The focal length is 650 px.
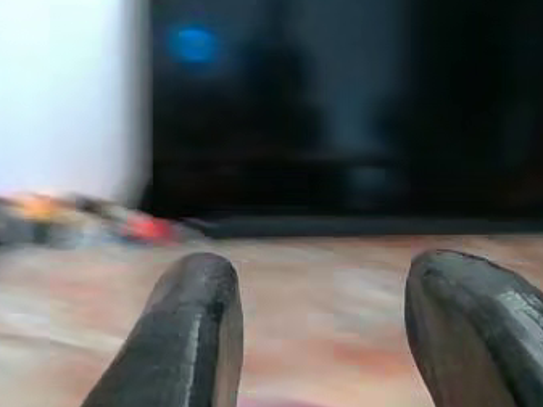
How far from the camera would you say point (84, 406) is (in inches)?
2.57

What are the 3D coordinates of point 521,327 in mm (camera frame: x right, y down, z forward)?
(27, 13, 70)

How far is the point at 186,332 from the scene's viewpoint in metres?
0.07

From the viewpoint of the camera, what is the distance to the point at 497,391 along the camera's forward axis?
0.07 meters

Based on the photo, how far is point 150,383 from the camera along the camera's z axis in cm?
6.3

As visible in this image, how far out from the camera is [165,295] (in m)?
0.08

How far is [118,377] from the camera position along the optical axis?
66mm

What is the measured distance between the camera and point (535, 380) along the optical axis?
6.4 cm

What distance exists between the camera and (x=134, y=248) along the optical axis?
0.85 metres

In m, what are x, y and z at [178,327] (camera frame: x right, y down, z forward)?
(-0.011, 0.014, 0.073)

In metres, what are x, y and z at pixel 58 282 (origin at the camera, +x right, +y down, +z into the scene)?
(-0.251, 0.093, 0.753)

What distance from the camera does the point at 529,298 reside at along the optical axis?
0.07 metres
